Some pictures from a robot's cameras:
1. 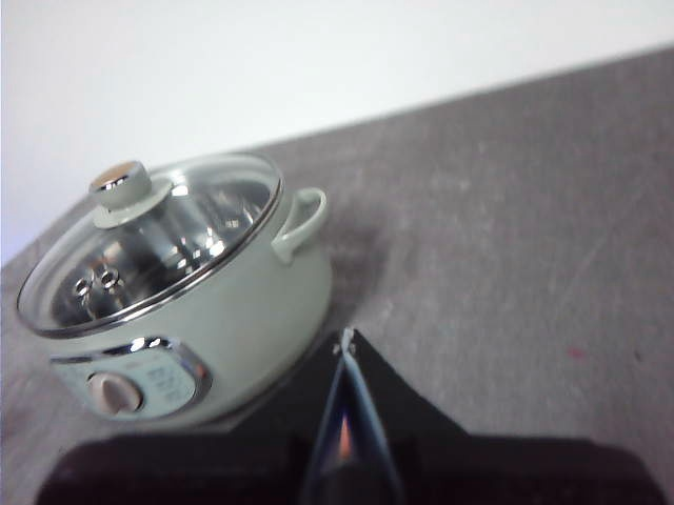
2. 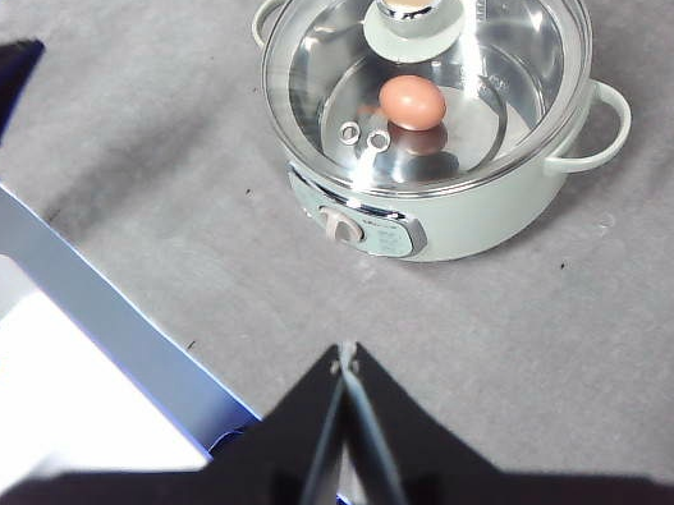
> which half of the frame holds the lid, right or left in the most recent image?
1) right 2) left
1
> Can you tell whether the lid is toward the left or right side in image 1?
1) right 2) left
2
